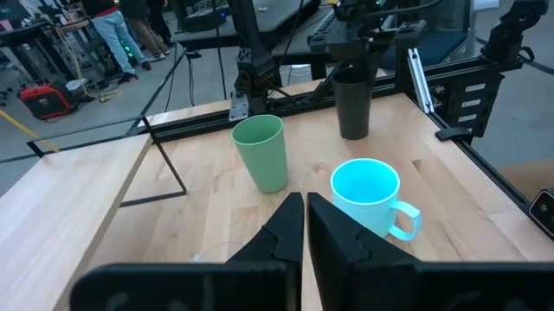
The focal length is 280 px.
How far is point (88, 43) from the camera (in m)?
3.818
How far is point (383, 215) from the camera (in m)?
0.347
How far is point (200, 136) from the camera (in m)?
0.720
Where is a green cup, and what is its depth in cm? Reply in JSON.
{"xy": [260, 160], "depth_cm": 44.6}
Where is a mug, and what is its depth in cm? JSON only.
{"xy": [364, 177], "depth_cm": 40.0}
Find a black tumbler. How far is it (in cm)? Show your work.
Position in the image: (352, 85)
Edge pixels: (336, 103), (369, 103)
Apparent size = 369 - 336 = 33 px
Real size: about 6.1 cm
Distance from the camera = focal length * real size / apparent size = 280 * 6.1 / 33 = 51.8 cm
